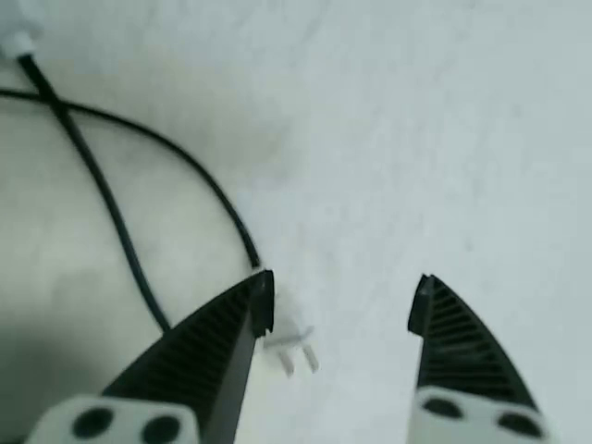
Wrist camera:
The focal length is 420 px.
**Question:** distance camera the loose two-prong plug seen at (291,348)
1: 198 mm
2: 92 mm
**Answer:** 1

**Question:** How far is the surface at (5,297) away from the loose two-prong plug seen at (291,348)?
1: 222 mm
2: 404 mm
3: 122 mm
**Answer:** 3

**Question:** how far away is the surface at (363,17) from the surface at (342,395)
1: 179 mm
2: 326 mm
**Answer:** 1

**Question:** What is the distance between the camera and the surface at (498,396)?
1: 25 mm
2: 79 mm
3: 14 mm
4: 44 mm
**Answer:** 2

**Question:** Please tell me whether the surface at (342,395) or the surface at (41,201) is farther from the camera.
1: the surface at (41,201)
2: the surface at (342,395)
**Answer:** 2

**Question:** Is it more than 110 mm from the camera to the surface at (276,47)?
1: Yes
2: No
**Answer:** 1

**Question:** How far is the surface at (191,276) from where the picture was taken?
1: 406 mm
2: 1962 mm
3: 185 mm
4: 893 mm
**Answer:** 3

